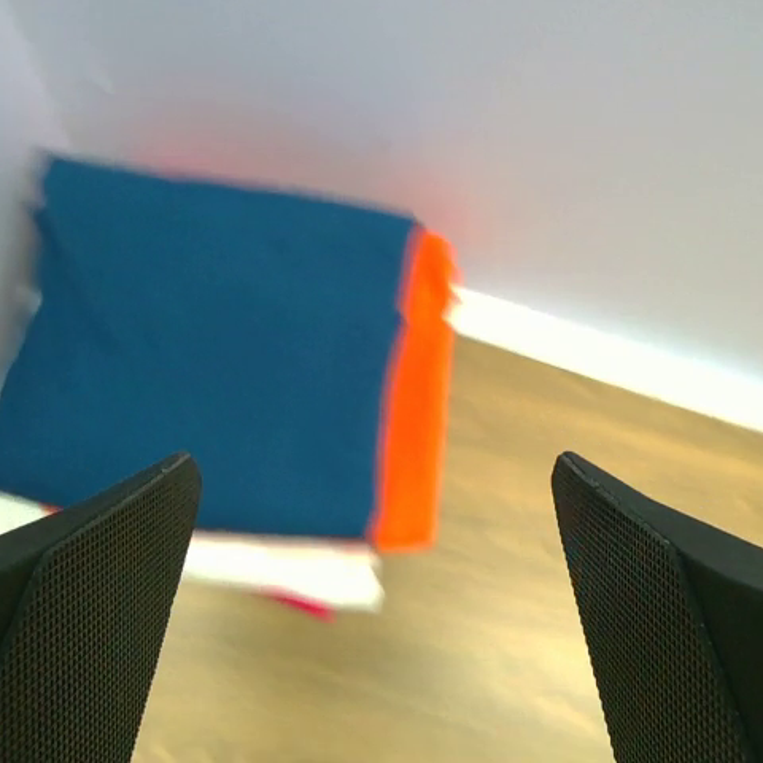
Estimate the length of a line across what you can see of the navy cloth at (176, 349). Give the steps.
Actual span ≈ 21.8 cm
Endpoints: (30, 327), (384, 382)
Span in the image = √((384 − 30)² + (382 − 327)²) = 358 px
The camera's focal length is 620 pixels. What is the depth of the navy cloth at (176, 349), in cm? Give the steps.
Distance from the camera = focal length × actual span ÷ span in the image = 620 × 21.8 ÷ 358 = 37.8 cm
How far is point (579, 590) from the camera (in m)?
0.129
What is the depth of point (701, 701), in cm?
7.7
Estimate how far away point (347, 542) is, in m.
0.364
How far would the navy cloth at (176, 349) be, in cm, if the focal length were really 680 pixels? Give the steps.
Distance from the camera = focal length × actual span ÷ span in the image = 680 × 21.8 ÷ 358 = 41.4 cm
